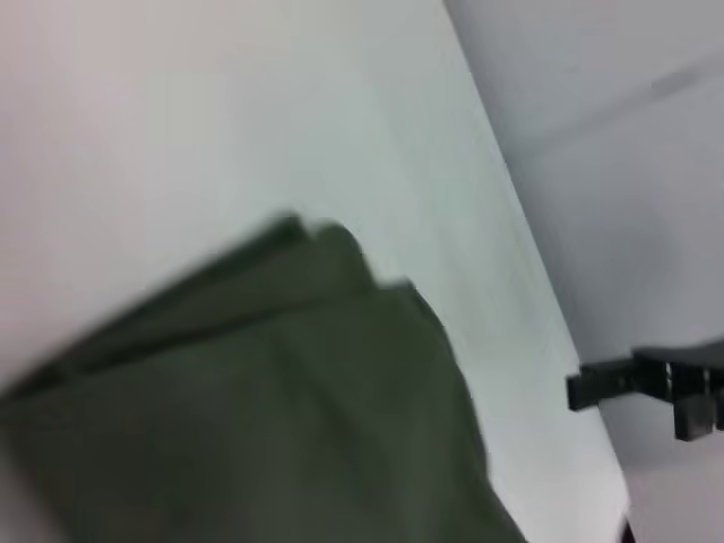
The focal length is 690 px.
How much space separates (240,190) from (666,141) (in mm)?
504

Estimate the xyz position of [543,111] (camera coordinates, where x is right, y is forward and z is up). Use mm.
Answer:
(204, 746, 177)

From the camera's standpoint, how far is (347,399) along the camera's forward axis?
33.3 centimetres

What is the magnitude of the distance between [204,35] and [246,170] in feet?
0.266

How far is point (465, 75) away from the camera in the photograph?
2.492 ft

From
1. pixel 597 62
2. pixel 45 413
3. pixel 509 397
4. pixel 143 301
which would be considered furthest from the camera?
pixel 597 62

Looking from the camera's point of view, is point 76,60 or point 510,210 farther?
point 510,210

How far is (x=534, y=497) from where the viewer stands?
55.8cm

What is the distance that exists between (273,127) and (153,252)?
14.2 cm

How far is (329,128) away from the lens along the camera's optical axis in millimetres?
477

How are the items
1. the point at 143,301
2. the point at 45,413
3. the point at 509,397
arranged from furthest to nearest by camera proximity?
the point at 509,397
the point at 143,301
the point at 45,413

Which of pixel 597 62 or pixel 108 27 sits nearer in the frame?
pixel 108 27

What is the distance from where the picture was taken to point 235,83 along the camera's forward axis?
1.320ft

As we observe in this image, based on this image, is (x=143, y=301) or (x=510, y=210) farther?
(x=510, y=210)

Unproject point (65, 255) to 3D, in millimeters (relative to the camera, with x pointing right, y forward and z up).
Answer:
(-113, 272, 8)

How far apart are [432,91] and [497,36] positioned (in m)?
0.143

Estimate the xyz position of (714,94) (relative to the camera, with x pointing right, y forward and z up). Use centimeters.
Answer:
(34.6, 66.9, 17.5)

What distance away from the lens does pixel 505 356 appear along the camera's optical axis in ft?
1.979

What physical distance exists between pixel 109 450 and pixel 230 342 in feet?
0.235

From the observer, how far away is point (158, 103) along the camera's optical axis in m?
0.344

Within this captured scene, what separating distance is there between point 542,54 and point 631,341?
325mm

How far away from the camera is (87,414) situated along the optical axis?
0.224m

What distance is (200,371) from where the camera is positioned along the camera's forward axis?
265mm
